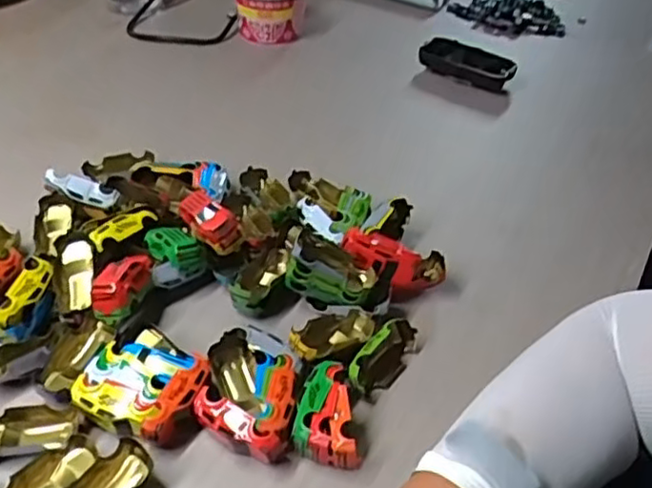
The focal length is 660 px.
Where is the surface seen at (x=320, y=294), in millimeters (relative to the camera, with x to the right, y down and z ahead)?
(-4, 38, 494)

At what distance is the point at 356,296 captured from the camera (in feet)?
1.597

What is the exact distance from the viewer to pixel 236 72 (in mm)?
823

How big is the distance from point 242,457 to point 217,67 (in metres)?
0.547

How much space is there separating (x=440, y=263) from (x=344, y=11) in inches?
18.53

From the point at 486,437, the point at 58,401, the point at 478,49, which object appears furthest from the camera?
the point at 478,49

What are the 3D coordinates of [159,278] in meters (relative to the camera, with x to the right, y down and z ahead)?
(-0.127, 0.027, 0.506)

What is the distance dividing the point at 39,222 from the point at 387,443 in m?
0.335

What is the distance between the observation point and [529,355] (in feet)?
1.290

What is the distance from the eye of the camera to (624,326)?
378 millimetres

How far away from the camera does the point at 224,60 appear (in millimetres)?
819

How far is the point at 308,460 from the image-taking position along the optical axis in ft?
1.362

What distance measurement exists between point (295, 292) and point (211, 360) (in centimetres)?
8.5

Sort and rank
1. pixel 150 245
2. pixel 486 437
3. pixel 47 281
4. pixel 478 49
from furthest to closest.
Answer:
pixel 478 49, pixel 150 245, pixel 47 281, pixel 486 437

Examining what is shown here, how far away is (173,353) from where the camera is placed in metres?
0.466

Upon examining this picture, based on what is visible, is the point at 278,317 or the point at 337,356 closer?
the point at 337,356

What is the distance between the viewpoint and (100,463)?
396 millimetres

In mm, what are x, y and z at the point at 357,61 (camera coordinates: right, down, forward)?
(38, -216, 784)

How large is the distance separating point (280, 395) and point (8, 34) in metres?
0.646

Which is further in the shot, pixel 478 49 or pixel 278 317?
pixel 478 49

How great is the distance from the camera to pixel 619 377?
36.4cm

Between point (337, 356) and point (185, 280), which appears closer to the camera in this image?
point (337, 356)

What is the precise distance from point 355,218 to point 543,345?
0.672 feet
